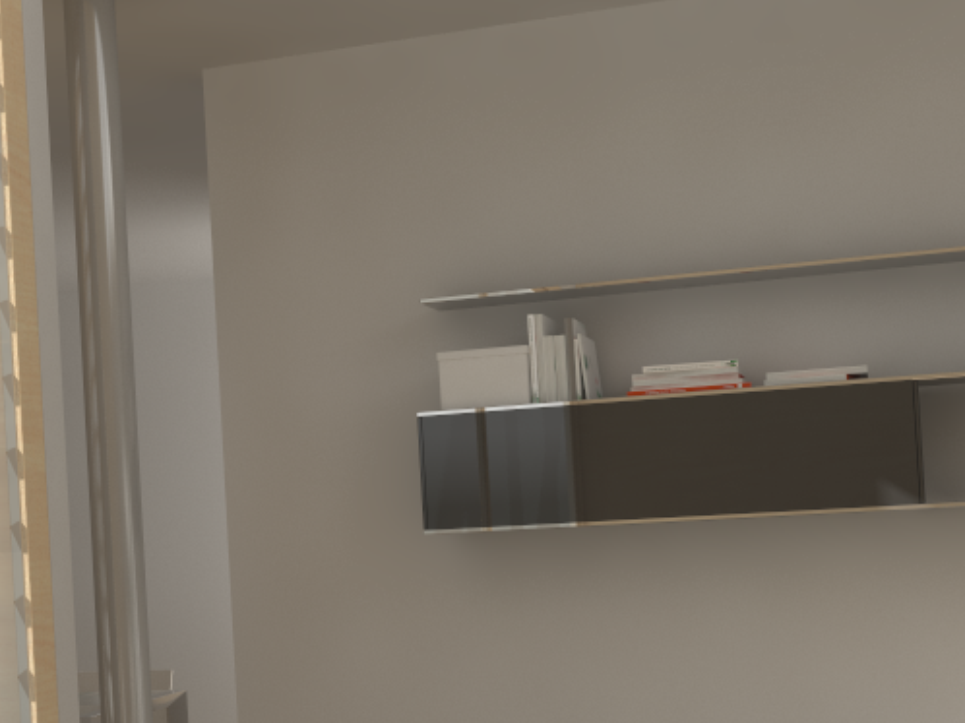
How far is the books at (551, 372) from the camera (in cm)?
441.6
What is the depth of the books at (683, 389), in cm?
428.3
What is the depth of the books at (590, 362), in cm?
439.9
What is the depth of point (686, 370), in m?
4.276
